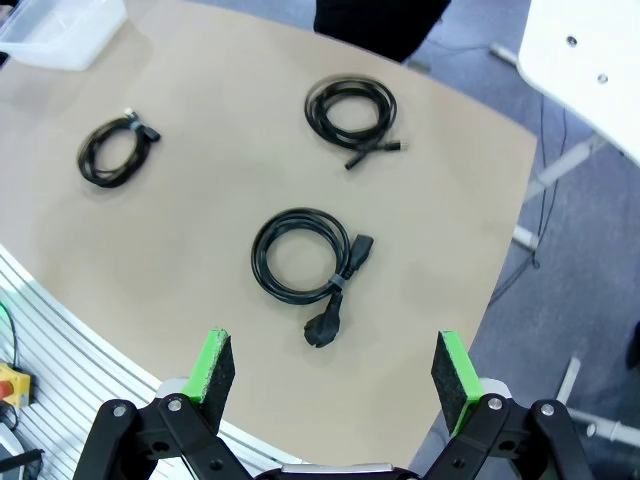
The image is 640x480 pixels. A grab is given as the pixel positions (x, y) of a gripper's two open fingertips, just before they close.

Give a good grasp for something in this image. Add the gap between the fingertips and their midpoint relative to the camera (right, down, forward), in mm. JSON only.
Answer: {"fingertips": [[369, 120], [400, 125]], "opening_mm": 47, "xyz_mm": [93, -182, 508]}

